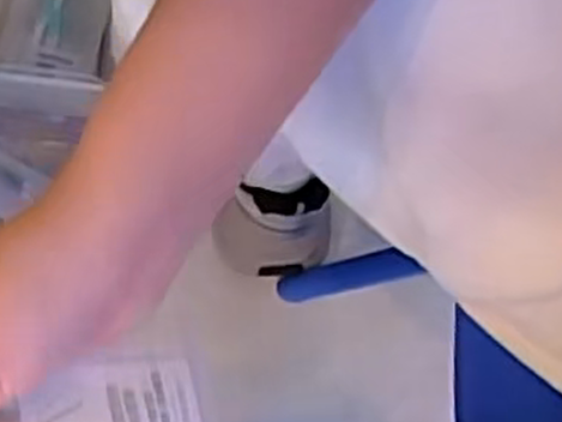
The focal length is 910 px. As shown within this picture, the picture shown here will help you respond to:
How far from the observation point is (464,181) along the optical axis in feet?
1.37

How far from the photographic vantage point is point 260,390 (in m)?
0.74

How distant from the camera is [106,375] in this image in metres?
0.31

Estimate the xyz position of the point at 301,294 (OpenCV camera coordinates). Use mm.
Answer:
(13, 69, 765)

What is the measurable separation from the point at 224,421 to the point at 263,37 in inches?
19.84

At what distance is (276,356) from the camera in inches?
29.81

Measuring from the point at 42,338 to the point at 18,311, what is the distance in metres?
0.01

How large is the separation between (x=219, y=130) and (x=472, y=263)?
0.20 m

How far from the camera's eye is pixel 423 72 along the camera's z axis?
0.39 metres

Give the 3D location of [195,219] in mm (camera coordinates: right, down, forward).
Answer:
(-26, 3, 277)

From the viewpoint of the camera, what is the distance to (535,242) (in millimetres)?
420

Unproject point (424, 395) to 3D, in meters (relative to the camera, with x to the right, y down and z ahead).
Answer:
(0.112, 0.152, 0.784)

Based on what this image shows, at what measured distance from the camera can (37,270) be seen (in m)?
0.25

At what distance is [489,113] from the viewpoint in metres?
0.40

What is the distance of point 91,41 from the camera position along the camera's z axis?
74.0cm
